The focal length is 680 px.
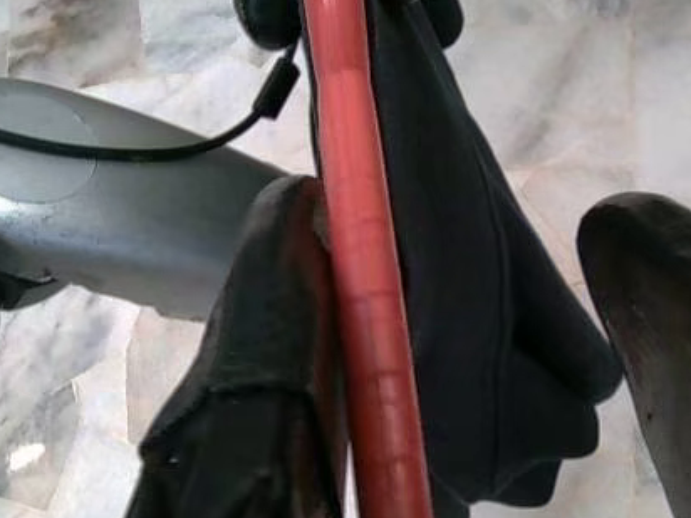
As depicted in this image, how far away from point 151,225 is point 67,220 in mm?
32

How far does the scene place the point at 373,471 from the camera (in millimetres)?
73

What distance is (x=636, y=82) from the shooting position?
961 millimetres

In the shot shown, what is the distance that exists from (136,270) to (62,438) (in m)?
0.817

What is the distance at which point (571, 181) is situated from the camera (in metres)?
0.925

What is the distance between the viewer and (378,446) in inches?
2.89

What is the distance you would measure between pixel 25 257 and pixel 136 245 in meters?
0.045

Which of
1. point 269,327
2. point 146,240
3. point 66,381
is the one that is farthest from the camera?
point 66,381

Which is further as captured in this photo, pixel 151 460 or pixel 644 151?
pixel 644 151

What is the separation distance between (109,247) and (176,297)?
0.037 m

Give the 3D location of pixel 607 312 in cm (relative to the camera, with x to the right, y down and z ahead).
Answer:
(3.4, 0.7, 8.6)

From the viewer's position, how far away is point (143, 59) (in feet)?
4.075

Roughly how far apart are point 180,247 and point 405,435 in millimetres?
241

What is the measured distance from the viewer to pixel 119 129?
1.009 ft

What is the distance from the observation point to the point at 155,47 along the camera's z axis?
1247 mm

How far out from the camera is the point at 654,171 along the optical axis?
889 millimetres

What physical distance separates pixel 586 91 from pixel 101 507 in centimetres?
90.1

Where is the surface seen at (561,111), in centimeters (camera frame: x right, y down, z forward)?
(31.7, -21.6, 98.2)

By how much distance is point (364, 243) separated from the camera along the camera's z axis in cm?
8.0

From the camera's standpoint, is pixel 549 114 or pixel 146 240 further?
pixel 549 114

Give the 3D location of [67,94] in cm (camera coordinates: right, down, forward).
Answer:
(-11.7, -7.0, 31.0)

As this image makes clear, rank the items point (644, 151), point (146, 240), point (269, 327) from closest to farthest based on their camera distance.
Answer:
1. point (269, 327)
2. point (146, 240)
3. point (644, 151)

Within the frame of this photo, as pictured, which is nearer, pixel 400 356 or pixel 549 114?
pixel 400 356
